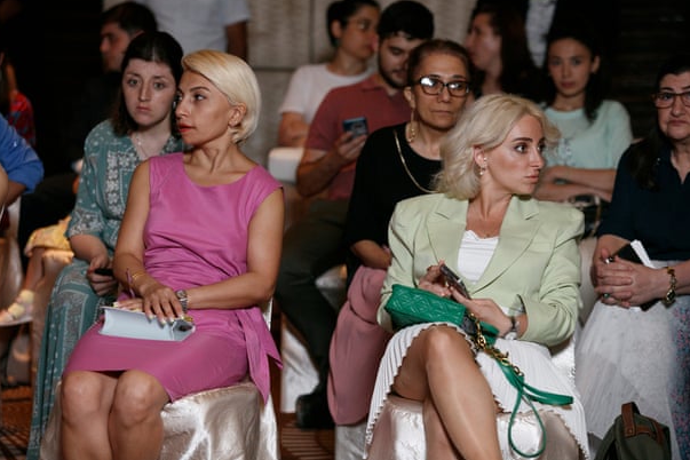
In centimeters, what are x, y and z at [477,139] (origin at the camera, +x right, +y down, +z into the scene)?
(38, -26, 581)

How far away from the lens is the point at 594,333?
644 cm

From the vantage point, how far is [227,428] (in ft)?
17.2

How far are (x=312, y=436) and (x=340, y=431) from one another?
2.67ft

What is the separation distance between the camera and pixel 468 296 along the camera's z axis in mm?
5365

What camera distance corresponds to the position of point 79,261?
6652 mm

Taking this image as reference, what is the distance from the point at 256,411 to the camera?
5.45m

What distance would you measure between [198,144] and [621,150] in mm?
2519

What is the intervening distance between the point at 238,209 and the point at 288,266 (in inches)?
80.0

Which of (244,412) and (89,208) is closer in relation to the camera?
(244,412)

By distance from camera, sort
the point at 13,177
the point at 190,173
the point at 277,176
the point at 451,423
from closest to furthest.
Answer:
the point at 451,423
the point at 190,173
the point at 13,177
the point at 277,176

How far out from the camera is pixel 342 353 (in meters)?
6.75

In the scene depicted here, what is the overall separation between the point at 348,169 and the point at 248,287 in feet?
8.48

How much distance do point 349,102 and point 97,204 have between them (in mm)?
1799

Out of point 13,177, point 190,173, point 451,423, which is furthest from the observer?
point 13,177

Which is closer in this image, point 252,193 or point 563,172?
point 252,193

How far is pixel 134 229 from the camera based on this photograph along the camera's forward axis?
19.0 feet

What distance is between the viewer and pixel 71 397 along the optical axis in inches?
201

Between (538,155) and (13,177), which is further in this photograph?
(13,177)

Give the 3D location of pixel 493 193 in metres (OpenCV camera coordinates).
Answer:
(0.43, -0.11, 5.88)

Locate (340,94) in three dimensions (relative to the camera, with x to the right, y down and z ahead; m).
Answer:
(-0.02, -0.56, 8.27)

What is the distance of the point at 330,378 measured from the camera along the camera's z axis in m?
6.80

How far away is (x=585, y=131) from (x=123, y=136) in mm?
2074
